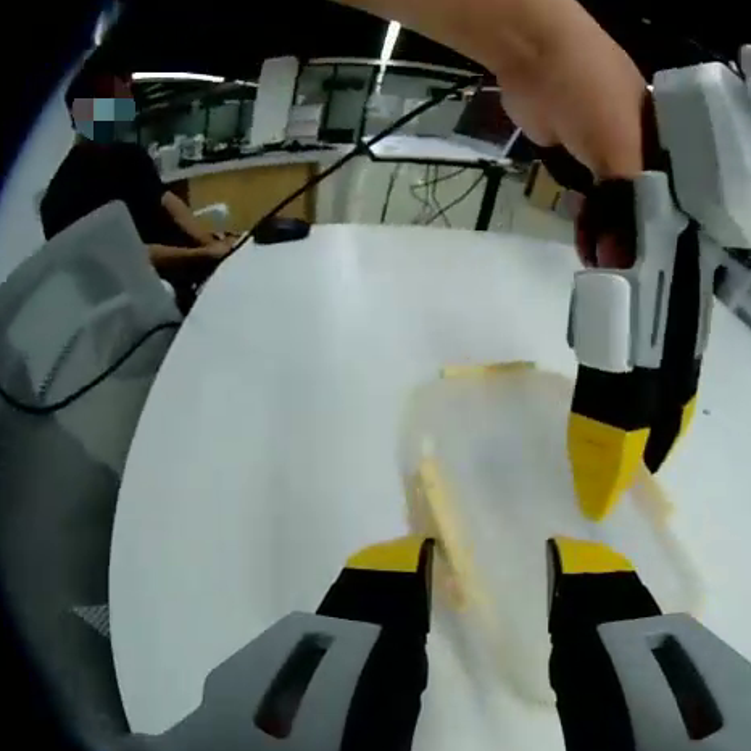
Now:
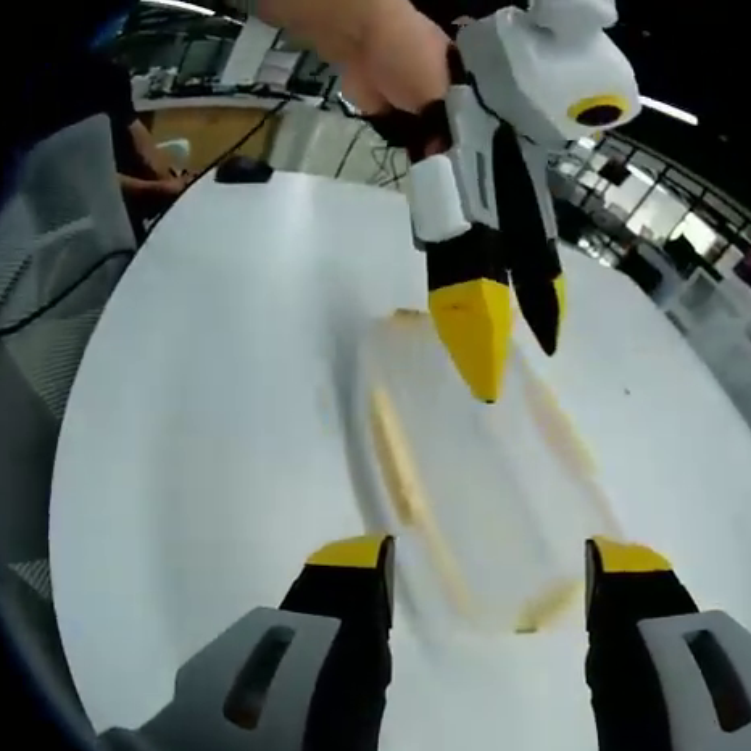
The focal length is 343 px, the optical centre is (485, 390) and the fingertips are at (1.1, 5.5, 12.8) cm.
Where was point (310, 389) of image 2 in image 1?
[364, 451]
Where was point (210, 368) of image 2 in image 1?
[263, 438]
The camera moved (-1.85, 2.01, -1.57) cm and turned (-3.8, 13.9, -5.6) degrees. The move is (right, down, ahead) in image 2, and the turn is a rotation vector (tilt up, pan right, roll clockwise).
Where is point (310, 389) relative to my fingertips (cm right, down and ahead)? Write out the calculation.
In image 1: (364, 451)
Lens distortion: too large to triangulate
Depth by eye: about 21.3 cm
Right of the camera: about -12.0 cm
Down from the camera: about -0.1 cm
Offset = (right, down, depth) - fingertips = (-12.0, -0.1, 21.3) - (1.1, 5.5, 12.8) = (-13.1, -5.6, 8.5) cm
If I closed now, would that point be between the fingertips? no
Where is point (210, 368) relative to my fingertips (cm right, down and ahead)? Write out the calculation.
In image 1: (263, 438)
Lens distortion: too large to triangulate
Depth by eye: about 17.7 cm
Right of the camera: about -18.8 cm
Down from the camera: about -1.5 cm
Offset = (right, down, depth) - fingertips = (-18.8, -1.5, 17.7) - (1.1, 5.5, 12.8) = (-19.9, -7.0, 4.9) cm
If I closed now, would that point be between the fingertips? no
